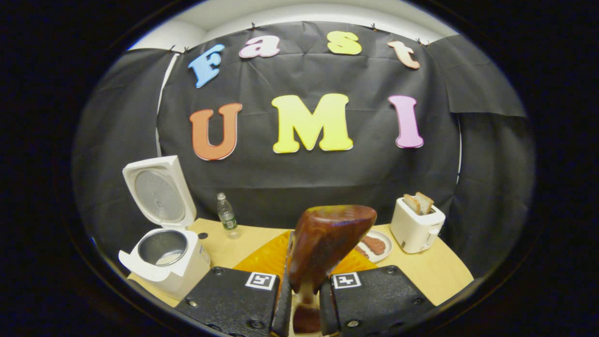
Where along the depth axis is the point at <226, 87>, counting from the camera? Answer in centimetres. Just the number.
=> 62.5
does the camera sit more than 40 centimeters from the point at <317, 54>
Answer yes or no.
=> yes
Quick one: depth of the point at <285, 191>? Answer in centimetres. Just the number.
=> 70.6
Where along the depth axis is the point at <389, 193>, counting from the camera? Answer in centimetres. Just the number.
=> 68.1
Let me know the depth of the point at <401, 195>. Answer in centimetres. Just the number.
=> 67.8
